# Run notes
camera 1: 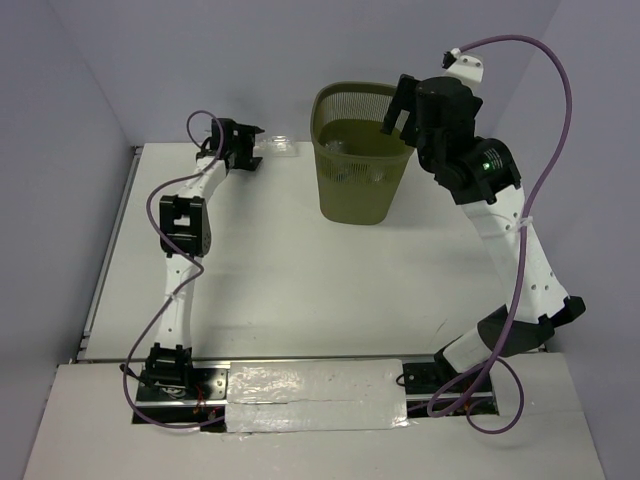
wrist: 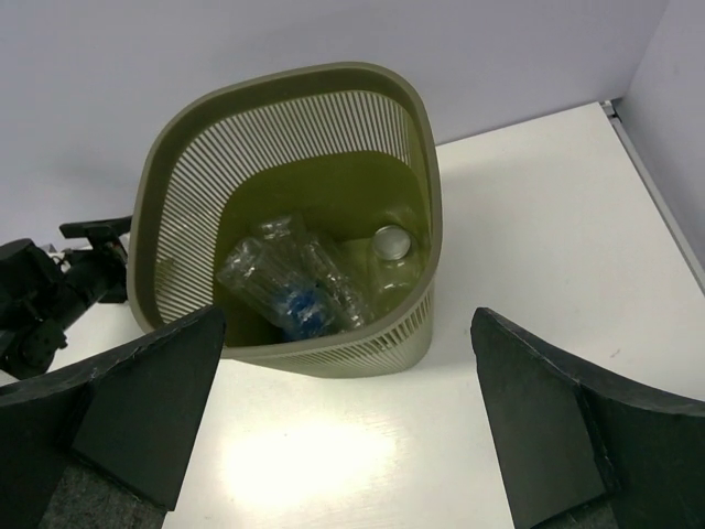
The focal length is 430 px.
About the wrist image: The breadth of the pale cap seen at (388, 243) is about 0.053 meters.
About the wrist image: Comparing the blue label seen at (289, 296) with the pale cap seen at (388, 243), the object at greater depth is the pale cap.
